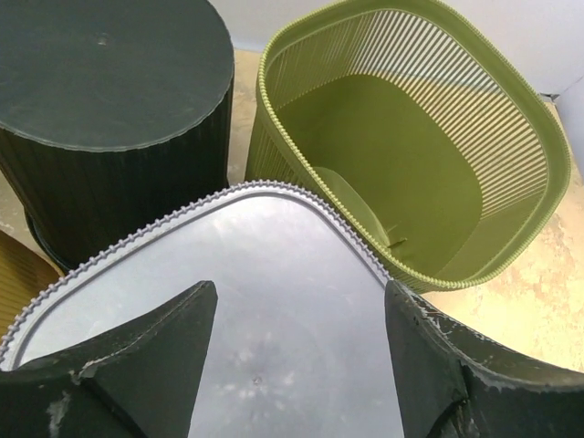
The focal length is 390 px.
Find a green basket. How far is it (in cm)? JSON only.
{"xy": [406, 127], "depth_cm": 48.0}
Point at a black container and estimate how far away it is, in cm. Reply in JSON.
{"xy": [89, 81], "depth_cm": 25.8}
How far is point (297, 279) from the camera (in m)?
0.228
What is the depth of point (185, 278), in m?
0.208
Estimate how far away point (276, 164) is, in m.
0.296
